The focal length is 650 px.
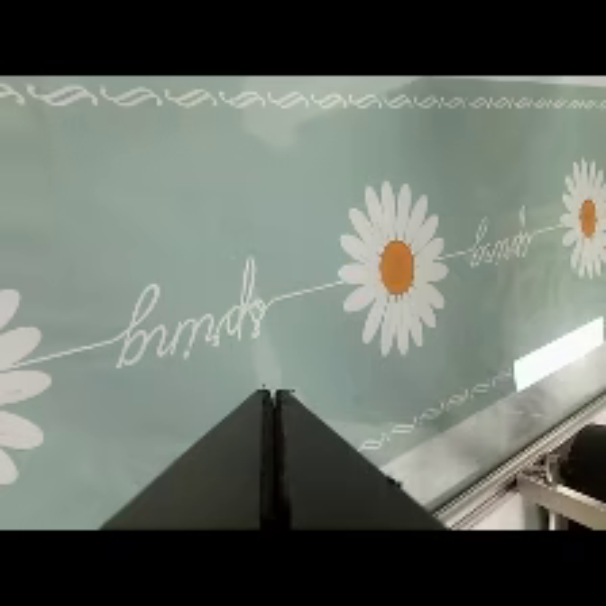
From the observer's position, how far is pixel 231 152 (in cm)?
35.6

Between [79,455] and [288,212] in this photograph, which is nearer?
[79,455]

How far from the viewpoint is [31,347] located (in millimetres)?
285

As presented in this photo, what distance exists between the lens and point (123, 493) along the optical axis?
1.037 feet

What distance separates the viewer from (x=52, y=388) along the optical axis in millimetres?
292

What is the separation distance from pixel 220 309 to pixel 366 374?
12.8cm

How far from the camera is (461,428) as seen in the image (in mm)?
510

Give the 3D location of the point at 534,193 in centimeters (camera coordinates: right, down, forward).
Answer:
(22.6, -10.8, 58.1)

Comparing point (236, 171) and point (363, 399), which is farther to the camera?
point (363, 399)

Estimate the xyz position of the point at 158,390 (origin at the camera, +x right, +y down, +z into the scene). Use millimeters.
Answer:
(-62, 39, 328)

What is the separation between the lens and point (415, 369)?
469mm

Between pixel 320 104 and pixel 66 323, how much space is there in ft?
0.686

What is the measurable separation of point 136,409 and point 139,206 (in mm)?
100

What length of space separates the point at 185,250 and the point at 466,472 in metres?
0.310

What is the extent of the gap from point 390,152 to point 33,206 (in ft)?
0.829

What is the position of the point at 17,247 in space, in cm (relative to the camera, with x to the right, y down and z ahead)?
(-11.4, -2.9, 28.1)

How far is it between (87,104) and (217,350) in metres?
0.139

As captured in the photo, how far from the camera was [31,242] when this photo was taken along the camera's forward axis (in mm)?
284

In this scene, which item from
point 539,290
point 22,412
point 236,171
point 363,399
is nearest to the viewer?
point 22,412

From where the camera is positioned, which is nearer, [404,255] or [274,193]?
[274,193]

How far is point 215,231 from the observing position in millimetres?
349

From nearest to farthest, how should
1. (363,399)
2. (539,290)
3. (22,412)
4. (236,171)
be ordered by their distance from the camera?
(22,412) → (236,171) → (363,399) → (539,290)

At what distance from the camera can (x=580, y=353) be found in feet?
2.140
